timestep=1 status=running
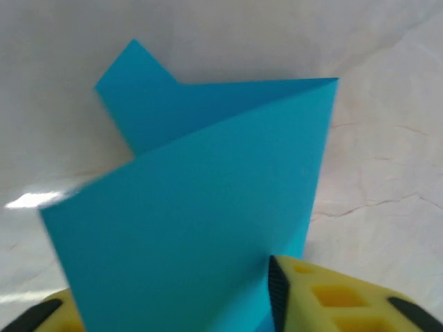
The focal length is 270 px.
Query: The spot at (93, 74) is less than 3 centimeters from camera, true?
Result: no
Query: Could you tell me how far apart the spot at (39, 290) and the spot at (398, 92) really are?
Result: 17.1 centimeters
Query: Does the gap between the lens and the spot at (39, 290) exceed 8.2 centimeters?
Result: yes
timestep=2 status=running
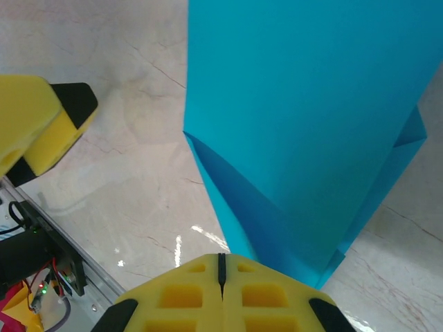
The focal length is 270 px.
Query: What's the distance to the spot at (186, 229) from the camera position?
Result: 17.1 centimeters
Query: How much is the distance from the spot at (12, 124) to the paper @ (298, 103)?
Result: 10.2 centimeters
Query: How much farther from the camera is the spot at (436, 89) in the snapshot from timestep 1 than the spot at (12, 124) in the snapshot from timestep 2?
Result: 2.9 centimeters
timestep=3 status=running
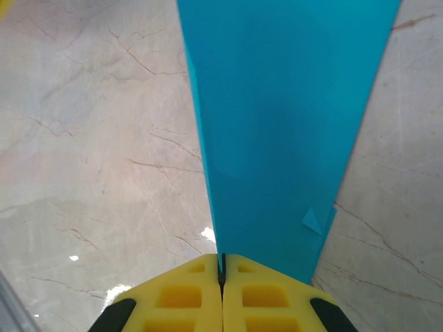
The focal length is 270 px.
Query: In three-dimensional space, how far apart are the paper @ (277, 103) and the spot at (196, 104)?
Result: 4.2 centimeters
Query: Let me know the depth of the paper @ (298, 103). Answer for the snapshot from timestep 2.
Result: 9.8 centimeters
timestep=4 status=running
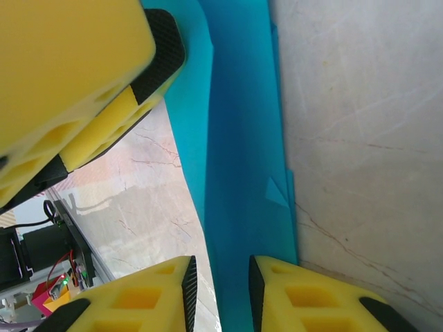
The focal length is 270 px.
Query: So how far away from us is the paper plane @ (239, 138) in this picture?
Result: 8.5 centimeters
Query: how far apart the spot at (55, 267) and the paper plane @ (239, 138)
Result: 46.2 centimeters
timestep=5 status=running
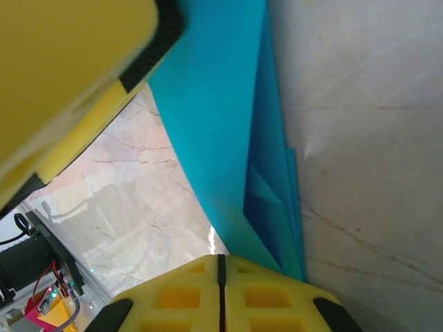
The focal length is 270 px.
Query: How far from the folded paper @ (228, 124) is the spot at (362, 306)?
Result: 5.3 centimeters
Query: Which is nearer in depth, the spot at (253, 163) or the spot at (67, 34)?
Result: the spot at (67, 34)
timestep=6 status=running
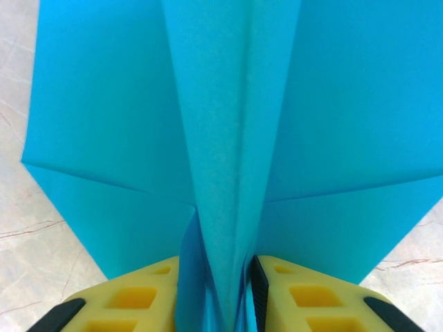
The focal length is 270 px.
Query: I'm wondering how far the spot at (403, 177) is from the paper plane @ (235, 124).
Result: 5.6 centimeters
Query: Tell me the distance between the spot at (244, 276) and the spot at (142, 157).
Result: 4.9 centimeters
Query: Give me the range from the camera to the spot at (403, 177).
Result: 8.5 centimeters
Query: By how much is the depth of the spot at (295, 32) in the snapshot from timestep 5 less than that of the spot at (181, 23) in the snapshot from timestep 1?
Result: 3.2 centimeters
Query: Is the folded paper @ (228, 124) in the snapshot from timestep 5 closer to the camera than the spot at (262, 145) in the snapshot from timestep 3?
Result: yes
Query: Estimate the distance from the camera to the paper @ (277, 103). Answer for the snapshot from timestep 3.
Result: 10.5 centimeters
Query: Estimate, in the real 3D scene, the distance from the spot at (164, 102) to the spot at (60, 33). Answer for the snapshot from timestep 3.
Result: 13.4 centimeters
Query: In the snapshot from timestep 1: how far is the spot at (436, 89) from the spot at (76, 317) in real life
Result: 16.2 centimeters
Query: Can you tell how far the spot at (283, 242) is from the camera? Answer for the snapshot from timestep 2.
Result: 11.9 centimeters
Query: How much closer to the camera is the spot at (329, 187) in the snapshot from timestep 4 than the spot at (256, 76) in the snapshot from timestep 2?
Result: 3.5 centimeters
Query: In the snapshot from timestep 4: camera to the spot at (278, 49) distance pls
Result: 7.3 centimeters
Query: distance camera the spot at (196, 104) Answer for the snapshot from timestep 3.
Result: 12.9 centimeters
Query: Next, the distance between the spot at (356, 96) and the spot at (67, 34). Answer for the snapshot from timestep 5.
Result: 4.4 centimeters
